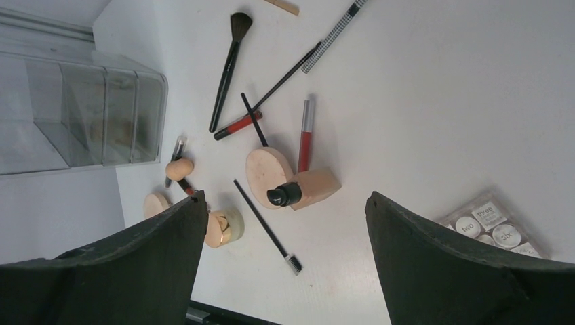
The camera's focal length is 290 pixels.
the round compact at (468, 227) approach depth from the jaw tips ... 4.0 cm
